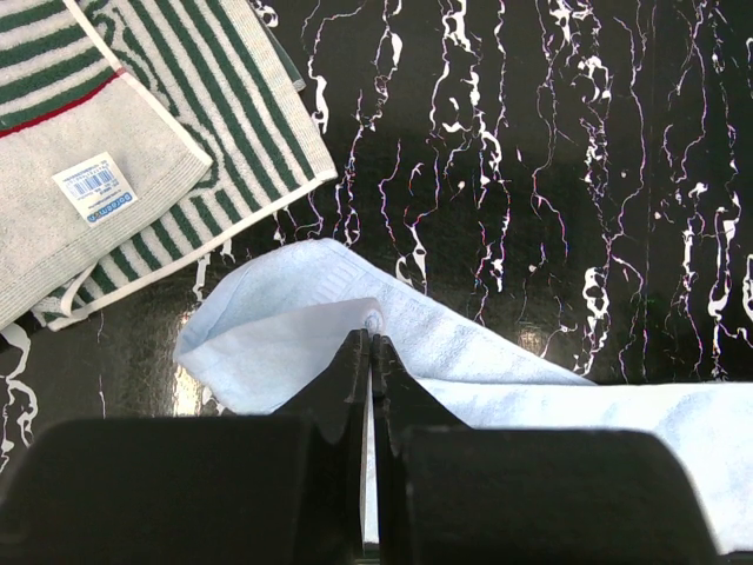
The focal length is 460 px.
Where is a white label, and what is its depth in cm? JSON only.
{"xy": [95, 185], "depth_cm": 28.5}
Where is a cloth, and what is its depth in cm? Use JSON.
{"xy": [72, 108], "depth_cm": 29.4}
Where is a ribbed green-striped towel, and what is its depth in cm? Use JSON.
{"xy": [205, 55], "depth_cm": 32.3}
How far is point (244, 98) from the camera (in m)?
0.33
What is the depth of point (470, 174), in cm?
37.2
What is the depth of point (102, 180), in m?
0.29
